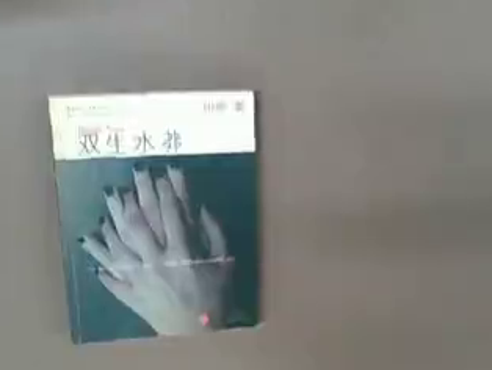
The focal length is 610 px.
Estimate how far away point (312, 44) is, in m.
0.50
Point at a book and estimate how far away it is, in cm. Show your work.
Pixel: (157, 173)
Edge pixels: (151, 93), (162, 335)
Size in the image = √((162 − 151)² + (335 − 93)²) = 242 px
Physical size ≈ 20.8 cm
Distance = focal length × physical size ÷ size in the image = 610 × 20.8 ÷ 242 = 52.4 cm
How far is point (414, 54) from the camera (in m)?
0.50
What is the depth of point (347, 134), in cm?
51.8
